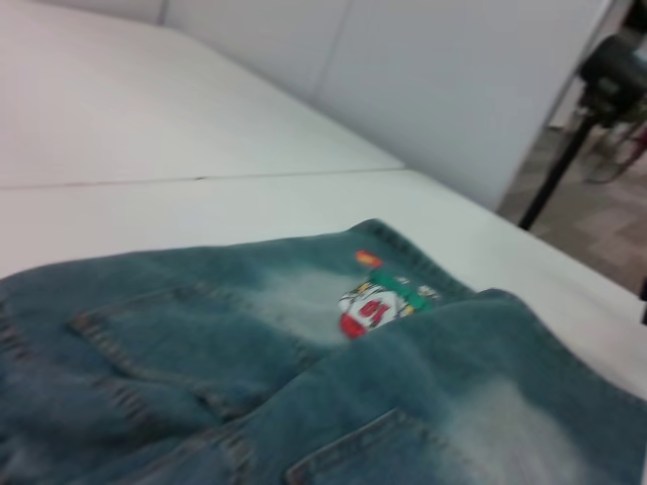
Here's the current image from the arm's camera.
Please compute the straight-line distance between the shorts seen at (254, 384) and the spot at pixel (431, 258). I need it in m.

About 0.360 m, straight-line.

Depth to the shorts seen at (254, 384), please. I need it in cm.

I'd say 36.6 cm.

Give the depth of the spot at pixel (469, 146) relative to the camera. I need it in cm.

99.5 cm, roughly.

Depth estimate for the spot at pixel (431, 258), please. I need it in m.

Depth: 0.680 m.

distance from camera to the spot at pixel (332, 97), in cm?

Its depth is about 112.2 cm.

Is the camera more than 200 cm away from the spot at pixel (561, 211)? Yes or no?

Yes.

